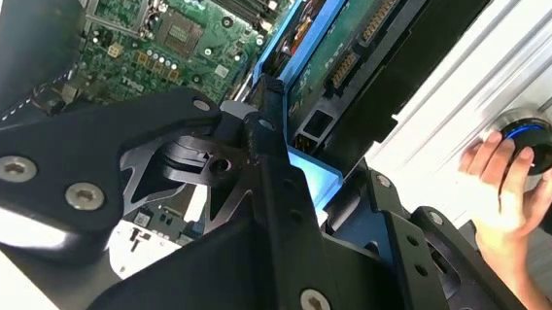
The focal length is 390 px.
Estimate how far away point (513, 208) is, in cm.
42.2
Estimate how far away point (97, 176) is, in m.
0.073
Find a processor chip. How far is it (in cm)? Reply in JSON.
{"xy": [179, 33], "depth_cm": 40.4}
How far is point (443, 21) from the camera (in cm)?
10.5
